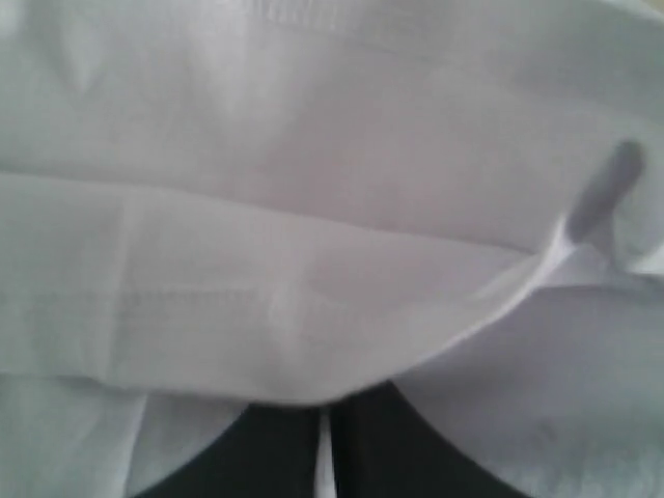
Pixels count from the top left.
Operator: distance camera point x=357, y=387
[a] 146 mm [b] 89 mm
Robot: b
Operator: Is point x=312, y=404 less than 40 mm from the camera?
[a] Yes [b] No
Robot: b
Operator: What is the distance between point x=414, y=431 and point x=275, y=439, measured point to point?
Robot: 20 mm
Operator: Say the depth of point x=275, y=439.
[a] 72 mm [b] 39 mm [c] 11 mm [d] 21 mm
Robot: a
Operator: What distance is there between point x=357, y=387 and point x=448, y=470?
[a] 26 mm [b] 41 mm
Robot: a
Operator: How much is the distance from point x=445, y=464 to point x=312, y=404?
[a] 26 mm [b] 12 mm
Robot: a
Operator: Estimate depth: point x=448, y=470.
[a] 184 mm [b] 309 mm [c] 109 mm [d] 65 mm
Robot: d
